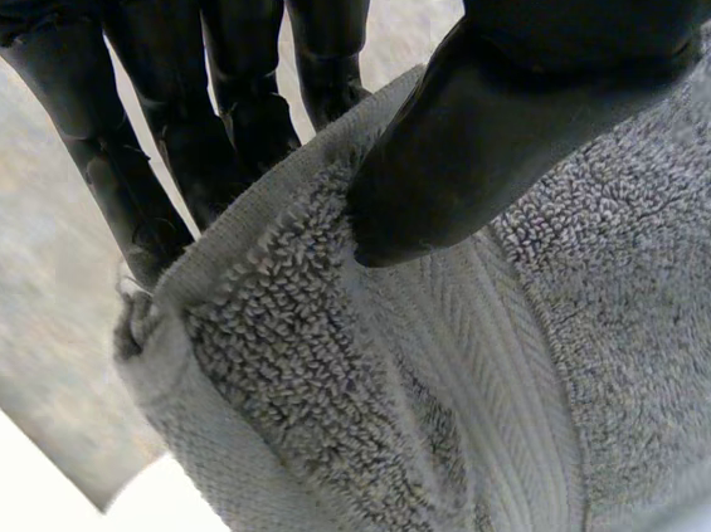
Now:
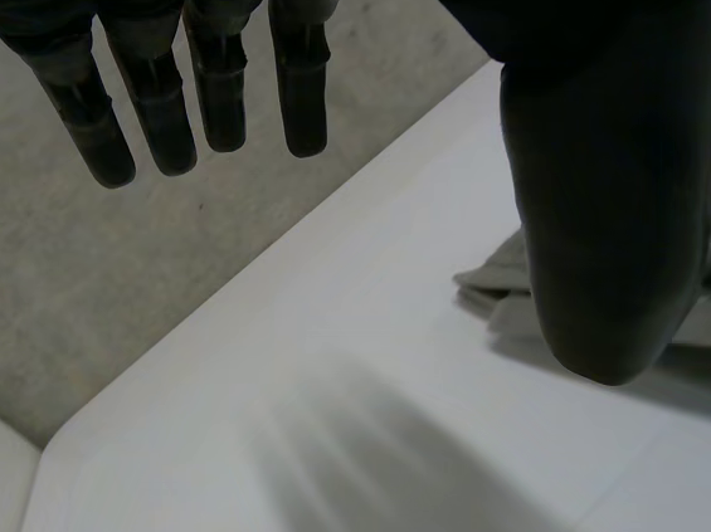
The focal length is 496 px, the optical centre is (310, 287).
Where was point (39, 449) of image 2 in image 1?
[98, 510]
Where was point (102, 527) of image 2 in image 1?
out of view
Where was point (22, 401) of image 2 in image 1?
[89, 464]
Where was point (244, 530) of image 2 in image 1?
out of view
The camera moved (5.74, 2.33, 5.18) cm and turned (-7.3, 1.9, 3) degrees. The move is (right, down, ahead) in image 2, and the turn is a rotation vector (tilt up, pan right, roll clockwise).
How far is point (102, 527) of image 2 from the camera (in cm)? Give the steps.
Same point in image 1: out of view, so can't triangulate
Estimated depth ≈ 38.4 cm
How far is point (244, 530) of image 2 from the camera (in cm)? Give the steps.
Same point in image 1: out of view, so can't triangulate
Estimated depth ≈ 28.7 cm
